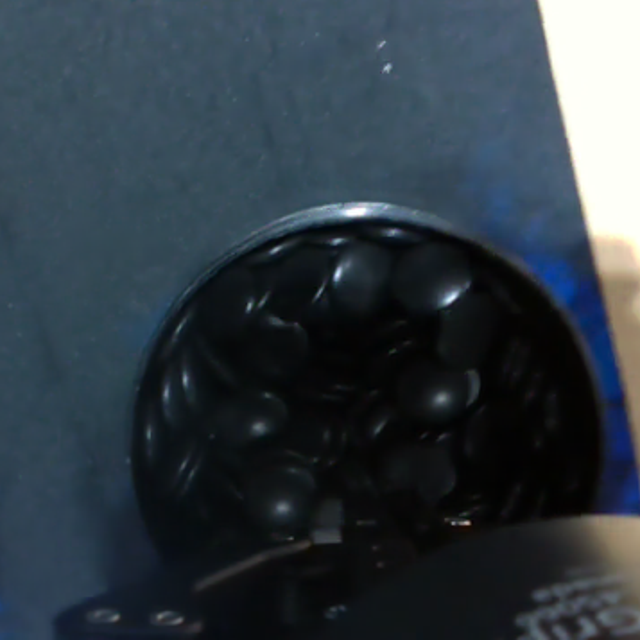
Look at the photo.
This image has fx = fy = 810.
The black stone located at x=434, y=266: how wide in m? Looks like 0.021 metres.
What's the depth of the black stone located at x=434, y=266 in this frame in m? Close to 0.218 metres.
